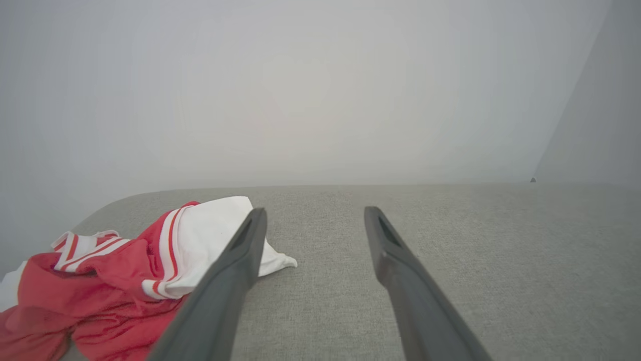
Estimate depth: pixel (460,188).
A: 173.4 cm B: 40.4 cm C: 83.7 cm D: 359.1 cm
B: 40.4 cm
The garment seen at (100,280): less than 10 cm from camera?
A: Yes B: No
B: No
Which is farther away in this picture, the pale wall seen at (300,100) or the white sleeve seen at (211,235)?
A: the pale wall B: the white sleeve
A: the pale wall
does pixel (336,340) sit closer to the lens than pixel (266,117) does
A: No B: Yes
B: Yes
Could you check which is nearer to the camera, pixel (268,302) or pixel (564,212)?
A: pixel (268,302) B: pixel (564,212)
A: pixel (268,302)
